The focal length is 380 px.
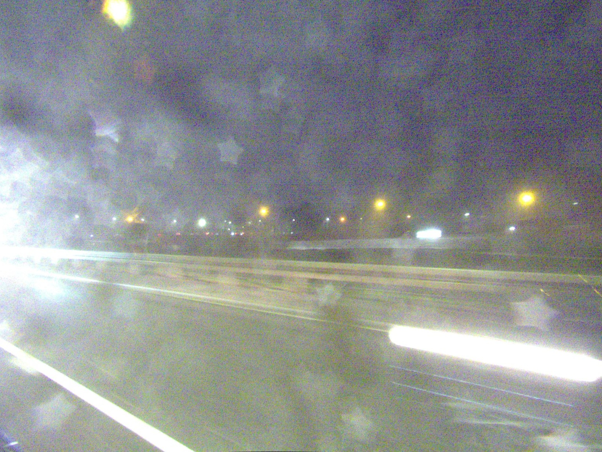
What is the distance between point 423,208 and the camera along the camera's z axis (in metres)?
12.4

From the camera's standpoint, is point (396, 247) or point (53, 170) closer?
point (396, 247)

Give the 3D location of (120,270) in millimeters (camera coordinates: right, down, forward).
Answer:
(-6469, 1548, 13116)

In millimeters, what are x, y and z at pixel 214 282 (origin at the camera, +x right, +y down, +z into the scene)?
(-2290, 1450, 9835)

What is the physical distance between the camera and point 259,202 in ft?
72.0

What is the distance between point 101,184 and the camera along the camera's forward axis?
85.9ft

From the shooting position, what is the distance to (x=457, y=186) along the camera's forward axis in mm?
12227

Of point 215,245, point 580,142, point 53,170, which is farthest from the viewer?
point 53,170

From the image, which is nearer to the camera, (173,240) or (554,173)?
(554,173)

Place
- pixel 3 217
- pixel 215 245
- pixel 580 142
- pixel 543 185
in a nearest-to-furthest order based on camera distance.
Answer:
1. pixel 543 185
2. pixel 580 142
3. pixel 215 245
4. pixel 3 217

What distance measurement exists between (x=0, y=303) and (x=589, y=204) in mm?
14590

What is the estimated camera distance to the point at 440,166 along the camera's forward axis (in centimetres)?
1197

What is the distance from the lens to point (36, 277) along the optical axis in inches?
470

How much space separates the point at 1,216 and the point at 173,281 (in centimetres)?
4592

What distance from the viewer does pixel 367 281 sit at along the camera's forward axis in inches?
248

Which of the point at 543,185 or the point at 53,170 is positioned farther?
the point at 53,170

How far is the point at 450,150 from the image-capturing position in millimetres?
12678

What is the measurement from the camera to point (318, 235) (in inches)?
504

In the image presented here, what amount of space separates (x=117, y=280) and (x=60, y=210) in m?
52.4

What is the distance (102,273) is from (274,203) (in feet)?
38.0

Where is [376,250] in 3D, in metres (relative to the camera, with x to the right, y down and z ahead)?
(2.17, 0.68, 11.00)

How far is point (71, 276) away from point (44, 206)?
4956 cm

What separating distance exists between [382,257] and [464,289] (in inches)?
222
